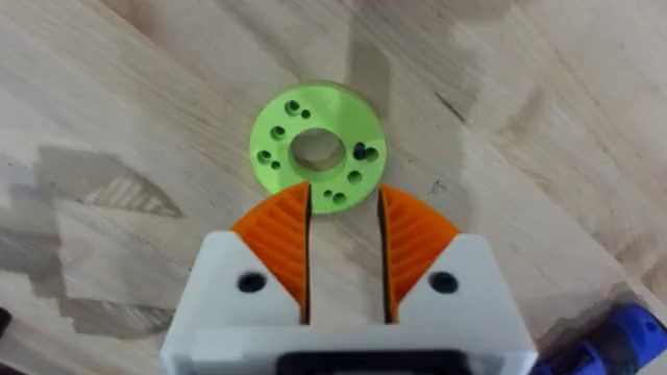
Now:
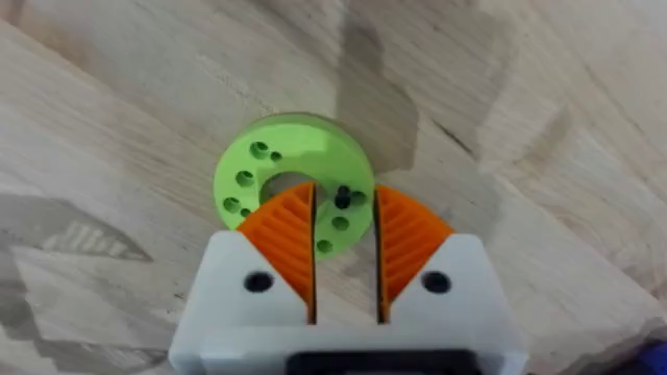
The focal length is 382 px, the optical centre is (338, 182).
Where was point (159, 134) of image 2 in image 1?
[205, 97]
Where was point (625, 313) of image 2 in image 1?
[595, 276]
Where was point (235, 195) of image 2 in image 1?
[267, 148]
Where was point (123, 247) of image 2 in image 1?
[158, 203]
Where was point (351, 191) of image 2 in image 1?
[366, 147]
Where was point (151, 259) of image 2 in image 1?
[182, 215]
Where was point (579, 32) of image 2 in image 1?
[550, 23]
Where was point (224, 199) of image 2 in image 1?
[258, 152]
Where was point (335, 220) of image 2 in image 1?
[350, 175]
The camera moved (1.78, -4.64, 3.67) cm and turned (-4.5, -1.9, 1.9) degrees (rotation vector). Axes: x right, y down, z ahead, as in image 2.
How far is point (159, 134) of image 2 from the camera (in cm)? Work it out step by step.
In image 1: (205, 97)
Lens distortion: small
Corrected for the turn = (205, 97) rotated by (4.5, 1.9, -1.9) degrees = (213, 70)
Disparity in y = 70 - 134 = -64 px
Pixels from centre = 70 - 182 = -112 px
Depth = (focal length * move down - pixels from centre * move ahead) / disparity = (382 * (-4.64) - (-112) * 3.67) / (-64) = (-1772.48 - (-411.04)) / (-64) = -1361.44 / (-64) = 21.3 cm
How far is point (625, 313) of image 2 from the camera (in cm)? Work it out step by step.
In image 1: (595, 276)
Lens distortion: small
Corrected for the turn = (595, 276) rotated by (4.5, 1.9, -1.9) degrees = (612, 238)
Disparity in y = 238 - 313 = -75 px
Pixels from centre = 238 - 182 = 56 px
Depth = (focal length * move down - pixels from centre * move ahead) / disparity = (382 * (-4.64) - 56 * 3.67) / (-75) = (-1772.48 - 205.52) / (-75) = -1978 / (-75) = 26.4 cm
